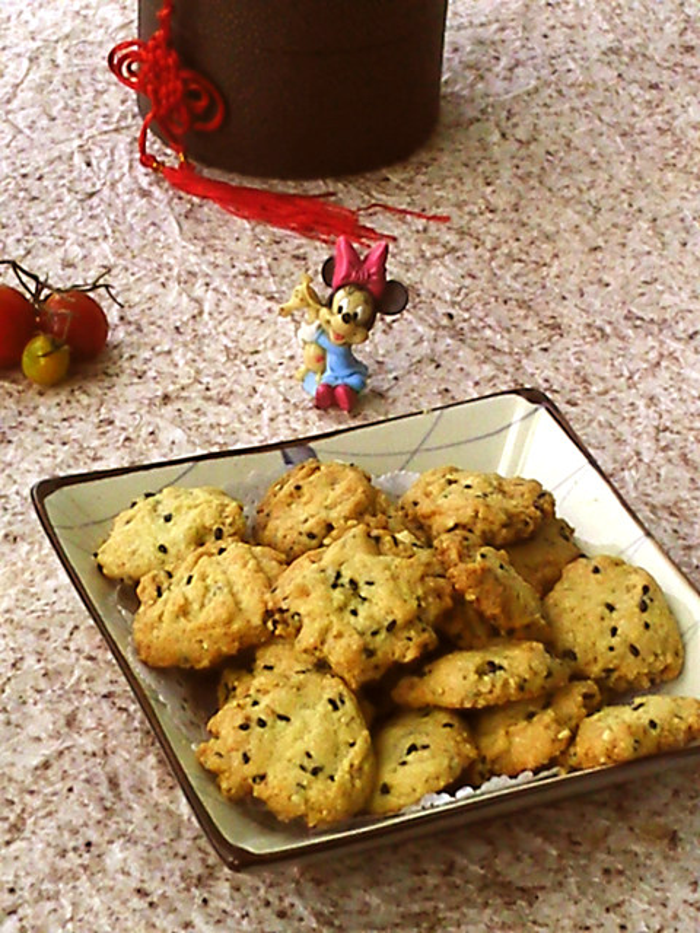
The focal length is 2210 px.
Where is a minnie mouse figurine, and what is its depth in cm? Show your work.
Position in the image: (343, 321)
Opposite edges: (317, 407), (376, 244)
Span in the image = sqrt((376 - 317)**2 + (407 - 244)**2) = 173 px
Physical span ~ 5.1 cm
Depth = focal length * physical span / span in the image = 2210 * 5.1 / 173 = 65.2 cm
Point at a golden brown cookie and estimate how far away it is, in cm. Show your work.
Position in the image: (362, 602)
Opposite edges: (273, 617), (451, 588)
Span in the image = sqrt((451 - 273)**2 + (617 - 588)**2) = 180 px
Physical span ~ 4.3 cm
Depth = focal length * physical span / span in the image = 2210 * 4.3 / 180 = 52.8 cm
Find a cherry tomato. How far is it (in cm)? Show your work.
Position in the image: (75, 322)
Opposite edges: (47, 298), (102, 349)
Span in the image = sqrt((102 - 47)**2 + (349 - 298)**2) = 75 px
Physical span ~ 2.3 cm
Depth = focal length * physical span / span in the image = 2210 * 2.3 / 75 = 67.8 cm
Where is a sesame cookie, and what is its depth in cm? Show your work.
Position in the image: (483, 677)
Opposite edges: (391, 693), (566, 664)
Span in the image = sqrt((566 - 391)**2 + (693 - 664)**2) = 177 px
Physical span ~ 4.1 cm
Depth = focal length * physical span / span in the image = 2210 * 4.1 / 177 = 51.2 cm
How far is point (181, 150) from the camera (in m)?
0.774
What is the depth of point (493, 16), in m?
0.892
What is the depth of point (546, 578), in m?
0.559
